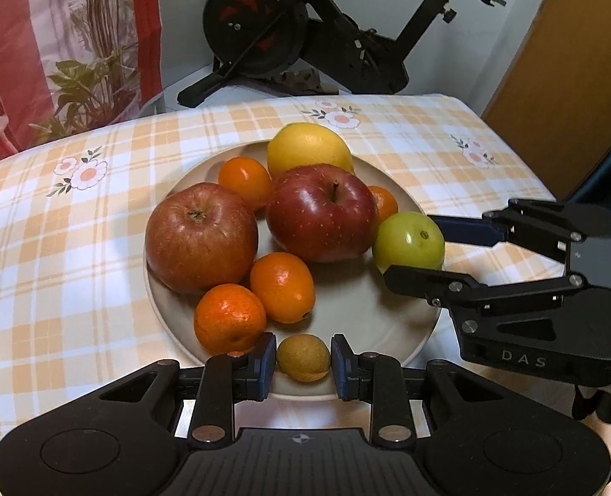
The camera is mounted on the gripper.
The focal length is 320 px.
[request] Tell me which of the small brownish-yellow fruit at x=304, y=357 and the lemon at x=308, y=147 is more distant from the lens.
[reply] lemon
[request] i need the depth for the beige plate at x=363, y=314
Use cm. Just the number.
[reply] 20.0
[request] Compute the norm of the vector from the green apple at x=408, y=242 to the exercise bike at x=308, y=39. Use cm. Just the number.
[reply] 111.2
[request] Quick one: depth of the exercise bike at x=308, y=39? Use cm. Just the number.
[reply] 98.2
